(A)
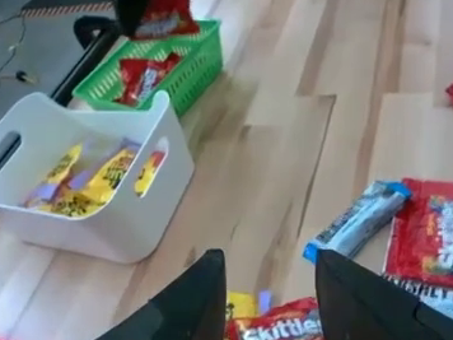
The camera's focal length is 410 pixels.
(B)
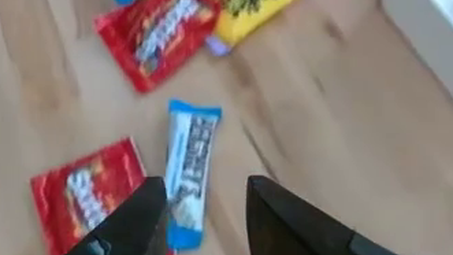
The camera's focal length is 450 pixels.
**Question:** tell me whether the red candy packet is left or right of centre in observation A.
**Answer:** right

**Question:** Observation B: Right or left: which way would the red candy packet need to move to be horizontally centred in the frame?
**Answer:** right

